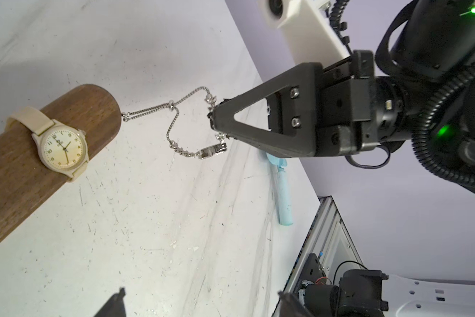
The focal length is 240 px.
**Question:** Is the cream watch at [61, 147] closest to the left or right edge of the photo?
**Answer:** Left.

**Question:** Of the gripper's right or left sides in the wrist camera view, which one has the cream watch at [61, 147]?
**Answer:** Left.

